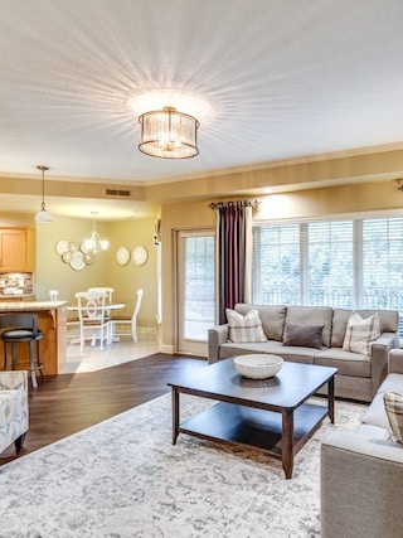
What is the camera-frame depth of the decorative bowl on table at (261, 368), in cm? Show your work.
Edge pixels: (233, 362), (284, 362)
Physical span parallel to the image plane ≈ 41.5 cm
Span in the image = 284 − 233 = 51 px
Focal length ≈ 370 px
Depth = focal length × physical span ÷ span in the image = 370 × 41.5 ÷ 51 = 301.1 cm
